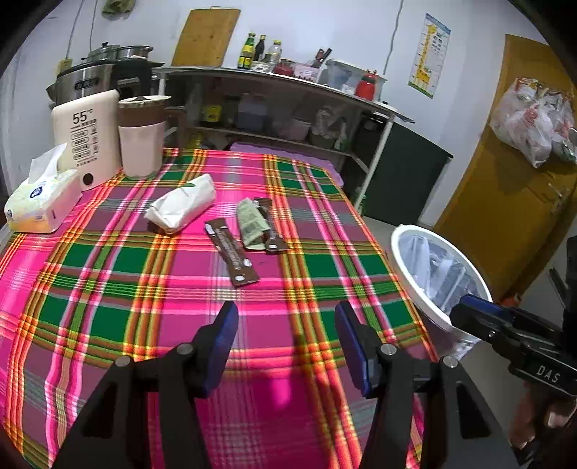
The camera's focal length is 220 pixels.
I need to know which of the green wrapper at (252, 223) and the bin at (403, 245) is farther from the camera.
The bin lies farther out.
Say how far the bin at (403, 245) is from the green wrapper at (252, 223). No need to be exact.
Looks like 284 mm.
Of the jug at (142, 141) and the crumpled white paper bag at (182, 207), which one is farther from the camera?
The jug is the more distant one.
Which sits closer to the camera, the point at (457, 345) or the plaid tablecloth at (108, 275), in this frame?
It looks like the plaid tablecloth at (108, 275) is nearer.
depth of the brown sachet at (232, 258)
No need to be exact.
Approximately 215 mm.
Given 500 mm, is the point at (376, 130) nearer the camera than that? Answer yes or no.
No.
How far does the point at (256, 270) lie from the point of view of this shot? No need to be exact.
223 mm, roughly.
